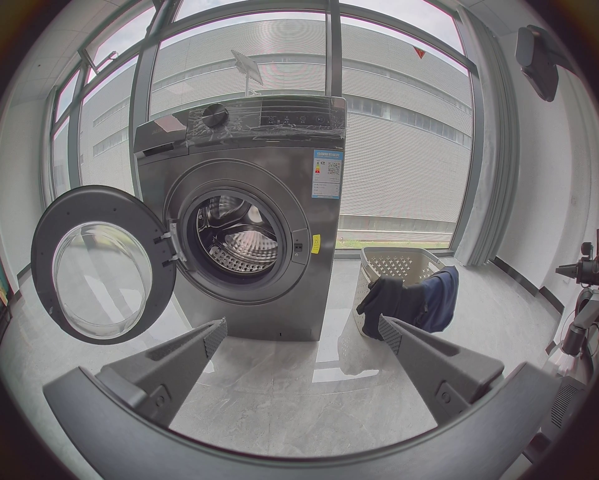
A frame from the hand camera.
Estimate how far from the lens the washing machine at x=262, y=163 is. Roughly is fine. Write numbers in words.
three hundred forty-three millimetres
the surface at x=315, y=194 further from lens than the surface at x=355, y=122
Write 1 for yes and 0 for no.
0
Which object has the greater depth, the surface at x=389, y=369 or the surface at x=324, y=150?
the surface at x=389, y=369
closer one? the surface at x=171, y=189 / the surface at x=289, y=317
the surface at x=171, y=189
Does the surface at x=197, y=153 sit beyond the 700 millimetres mark from the camera? Write 1 for yes and 0 for no.
0
